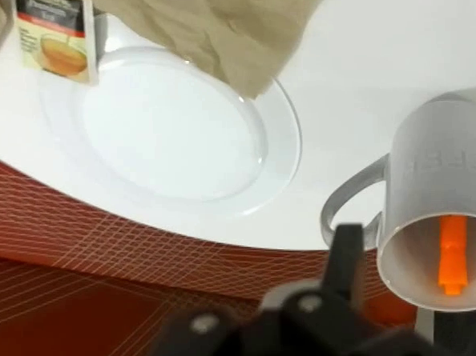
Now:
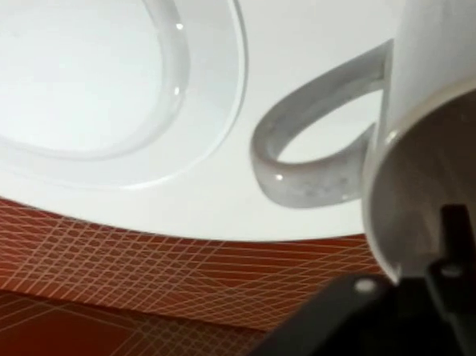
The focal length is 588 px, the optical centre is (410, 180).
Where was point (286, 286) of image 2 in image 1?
[288, 268]
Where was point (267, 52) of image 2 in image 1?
[313, 148]
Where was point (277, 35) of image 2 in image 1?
[320, 140]
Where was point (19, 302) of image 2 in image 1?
[68, 277]
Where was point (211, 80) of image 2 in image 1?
[279, 162]
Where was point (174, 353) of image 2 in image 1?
hidden
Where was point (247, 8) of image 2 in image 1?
[304, 126]
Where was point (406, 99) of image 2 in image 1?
[396, 215]
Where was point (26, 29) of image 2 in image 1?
[174, 133]
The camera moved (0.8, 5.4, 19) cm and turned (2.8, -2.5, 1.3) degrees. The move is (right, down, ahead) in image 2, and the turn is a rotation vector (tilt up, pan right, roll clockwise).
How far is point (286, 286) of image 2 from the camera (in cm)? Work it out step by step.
In image 1: (288, 268)
Lens distortion: small
With the camera's turn undone = (288, 268) rotated by (-2.8, 2.5, -1.3) degrees = (316, 299)
Parallax in x = 316 - 286 = 30 px
Pixels from centre = 316 - 410 = -94 px
Depth = (focal length × move right - pixels from centre × move ahead) / parallax = (588 × 0.8 - (-94) × 19) / 30 = (470.4 - (-1786)) / 30 = 2256.4 / 30 = 75.2 cm
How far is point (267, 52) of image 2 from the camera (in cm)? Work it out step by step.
In image 1: (313, 148)
Lens distortion: small
With the camera's turn undone = (313, 148) rotated by (-2.8, 2.5, -1.3) degrees = (339, 179)
Parallax in y = 179 - 52 = 127 px
Pixels from centre = 179 - 180 = -1 px
Depth = (focal length × move down - pixels from centre × move ahead) / parallax = (588 × 5.4 - (-1) × 19) / 127 = (3175.2 - (-19)) / 127 = 3194.2 / 127 = 25.2 cm
